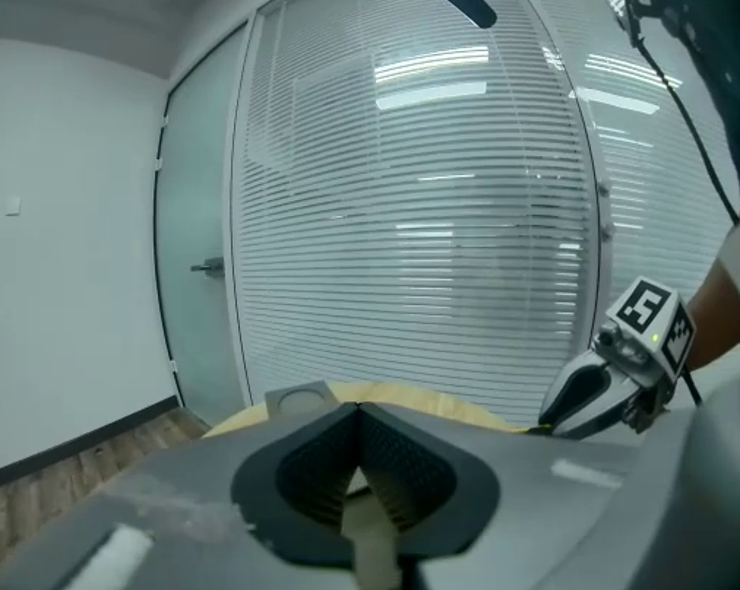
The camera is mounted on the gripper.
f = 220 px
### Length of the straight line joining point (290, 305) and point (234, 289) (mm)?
257 mm

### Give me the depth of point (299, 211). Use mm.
606 mm

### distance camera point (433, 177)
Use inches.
18.8 in

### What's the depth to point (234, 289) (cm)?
72.2 cm

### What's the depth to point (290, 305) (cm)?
66.5 cm

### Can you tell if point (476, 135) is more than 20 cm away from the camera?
yes

